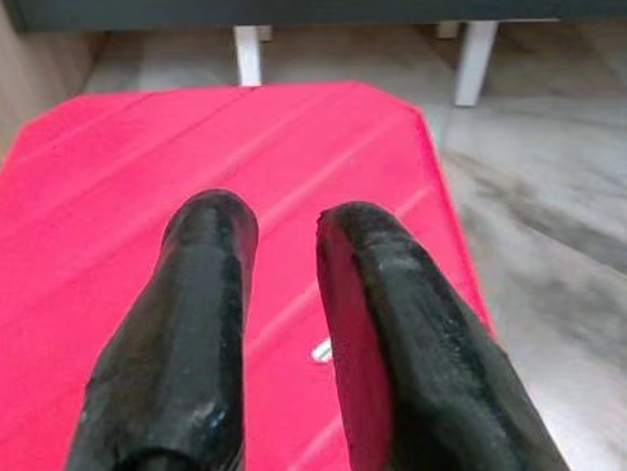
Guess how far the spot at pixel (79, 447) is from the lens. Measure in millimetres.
Somewhere near 59 millimetres.
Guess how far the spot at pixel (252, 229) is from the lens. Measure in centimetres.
Roughly 9.2 centimetres.
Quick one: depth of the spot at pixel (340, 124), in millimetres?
It's 344 millimetres away.
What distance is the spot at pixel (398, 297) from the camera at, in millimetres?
The depth is 67 millimetres.
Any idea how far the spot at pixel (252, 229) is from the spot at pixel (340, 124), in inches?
Close to 10.3 inches.
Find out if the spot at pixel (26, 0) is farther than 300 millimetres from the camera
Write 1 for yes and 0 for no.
1
